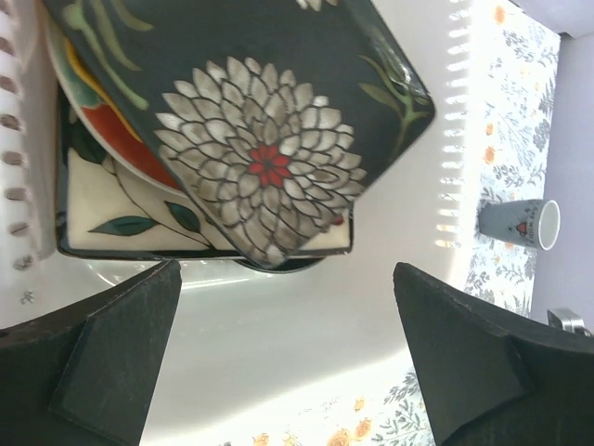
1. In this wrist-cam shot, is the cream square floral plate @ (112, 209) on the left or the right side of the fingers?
Left.
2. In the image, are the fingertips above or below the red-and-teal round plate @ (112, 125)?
Below.
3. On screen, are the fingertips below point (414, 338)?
No.
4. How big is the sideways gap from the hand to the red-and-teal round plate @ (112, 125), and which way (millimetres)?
Left: 100 mm.
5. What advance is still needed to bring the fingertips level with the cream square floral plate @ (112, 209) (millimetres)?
68 mm.
